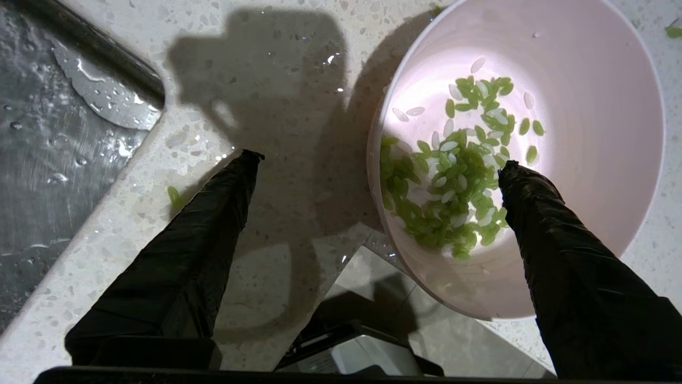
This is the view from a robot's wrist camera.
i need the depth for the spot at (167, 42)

Approximately 5.5 in.

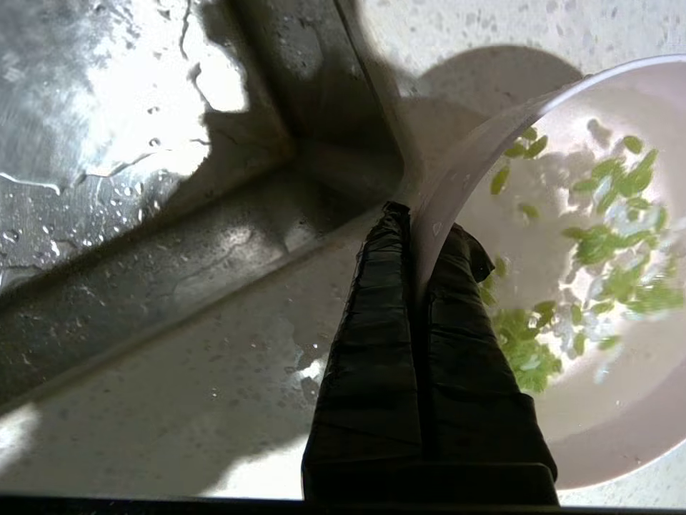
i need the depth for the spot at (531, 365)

Approximately 6.6 in.

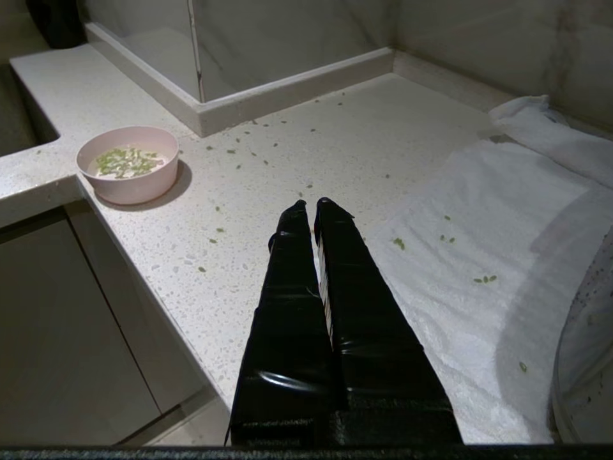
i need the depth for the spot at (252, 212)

Approximately 18.9 in.

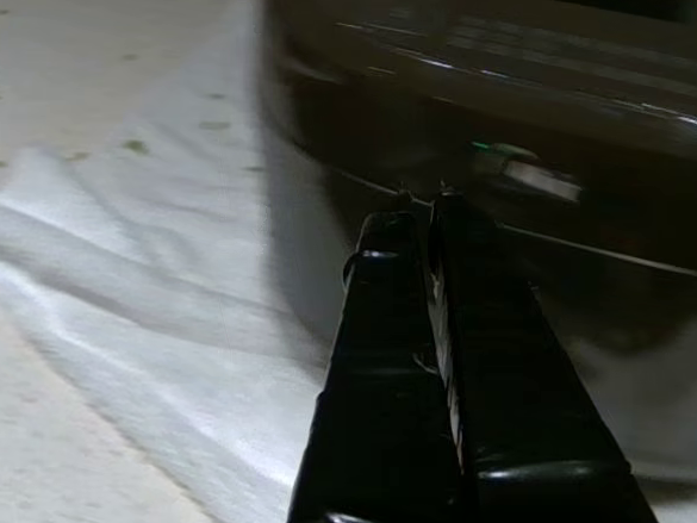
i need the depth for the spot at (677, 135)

Approximately 7.5 in.

